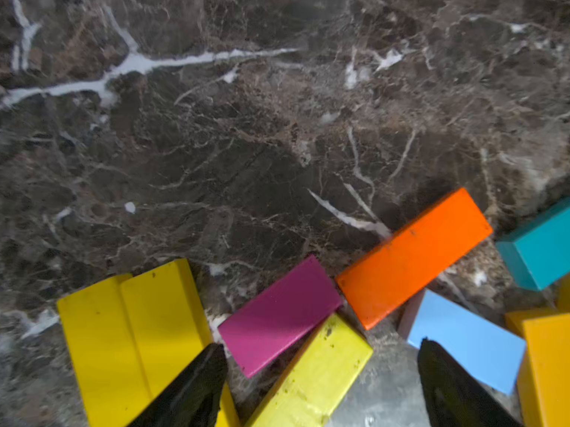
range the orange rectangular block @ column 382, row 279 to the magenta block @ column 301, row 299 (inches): 1.8
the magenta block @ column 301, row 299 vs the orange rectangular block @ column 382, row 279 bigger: orange rectangular block
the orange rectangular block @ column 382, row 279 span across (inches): 1.2
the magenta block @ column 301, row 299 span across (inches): 1.2
